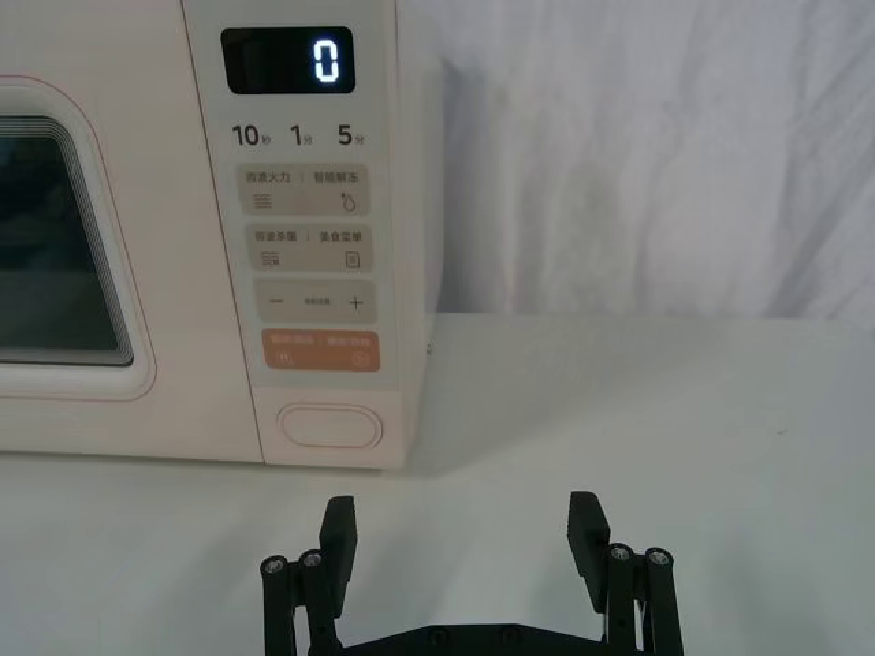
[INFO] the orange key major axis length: 58 mm
